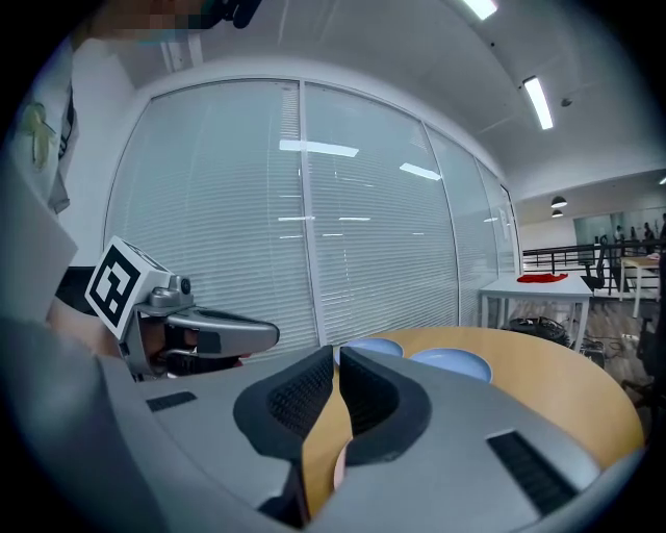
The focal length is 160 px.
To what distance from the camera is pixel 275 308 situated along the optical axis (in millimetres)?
664

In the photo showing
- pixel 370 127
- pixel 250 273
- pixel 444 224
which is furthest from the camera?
pixel 444 224

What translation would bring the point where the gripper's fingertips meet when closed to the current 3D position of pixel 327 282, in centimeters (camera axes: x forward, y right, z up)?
(64.1, -3.2, -2.1)

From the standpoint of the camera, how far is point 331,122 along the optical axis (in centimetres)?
79.4

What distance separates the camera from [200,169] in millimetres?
554

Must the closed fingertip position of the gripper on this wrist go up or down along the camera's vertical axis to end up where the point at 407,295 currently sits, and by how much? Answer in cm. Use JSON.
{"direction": "down", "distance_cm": 12.1}

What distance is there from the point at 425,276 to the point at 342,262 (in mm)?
607

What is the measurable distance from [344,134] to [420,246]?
876 millimetres

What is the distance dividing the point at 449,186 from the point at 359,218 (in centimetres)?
104.7

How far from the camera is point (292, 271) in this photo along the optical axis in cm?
69.8

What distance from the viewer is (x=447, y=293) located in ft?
3.490

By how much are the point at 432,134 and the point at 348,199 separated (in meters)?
1.376

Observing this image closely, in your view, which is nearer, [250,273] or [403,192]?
[250,273]

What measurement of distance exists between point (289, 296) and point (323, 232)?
0.338 metres

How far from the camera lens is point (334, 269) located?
0.764m

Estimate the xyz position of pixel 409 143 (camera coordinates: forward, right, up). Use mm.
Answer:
(1022, 605, 1014)

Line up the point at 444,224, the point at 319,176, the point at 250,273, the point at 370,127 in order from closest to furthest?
the point at 250,273
the point at 319,176
the point at 370,127
the point at 444,224

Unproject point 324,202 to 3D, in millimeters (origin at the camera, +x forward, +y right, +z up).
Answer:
(759, -57, 326)

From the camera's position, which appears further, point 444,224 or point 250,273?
point 444,224

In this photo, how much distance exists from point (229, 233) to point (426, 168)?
1.444m

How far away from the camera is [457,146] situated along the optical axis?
1.348 meters

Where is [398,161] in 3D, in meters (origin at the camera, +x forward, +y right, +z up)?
(0.955, 0.444, 0.748)

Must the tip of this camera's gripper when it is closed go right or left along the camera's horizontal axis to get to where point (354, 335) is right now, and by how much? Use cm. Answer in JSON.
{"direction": "right", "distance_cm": 10.7}

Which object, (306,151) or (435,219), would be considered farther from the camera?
(435,219)

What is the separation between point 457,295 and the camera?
110.5 cm

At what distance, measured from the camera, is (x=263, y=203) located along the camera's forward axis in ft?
2.173

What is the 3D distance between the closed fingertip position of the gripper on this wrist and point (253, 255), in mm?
650
